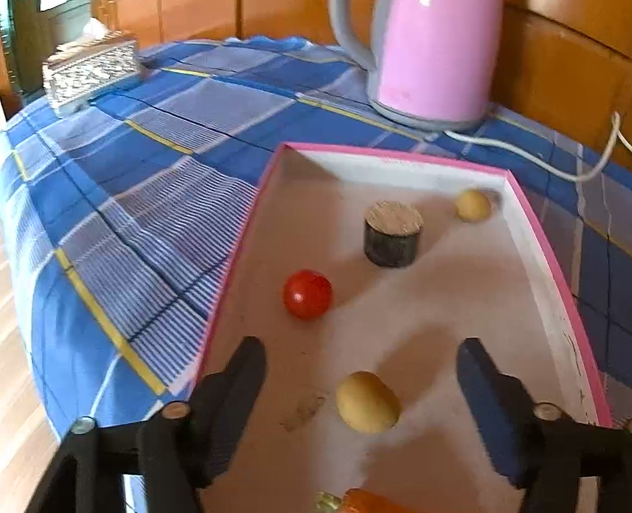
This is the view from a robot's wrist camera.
Input: How far away does pixel <301, 383> sit from the point where this was shot?
[1] 9 cm [2] 28 cm [3] 15 cm
Output: 3
Input: How far away does pixel <322, 360> sit from the point where this was shot?
[1] 16 cm [2] 26 cm
Output: 1
Input: How far away does pixel <417, 393> sit from the point where this was shot?
[1] 29 cm [2] 15 cm [3] 8 cm [4] 4 cm
Output: 2
Input: How far away does pixel <356, 391> sit from the point where this was shot?
[1] 7 cm [2] 12 cm [3] 4 cm
Output: 2
Input: How far away does pixel <181, 411> sit from the point where this was shot?
[1] 4 cm [2] 7 cm
Output: 2
Input: How far away does pixel <581, 314> sit from the point where this was shot?
[1] 32 cm [2] 18 cm
Output: 2
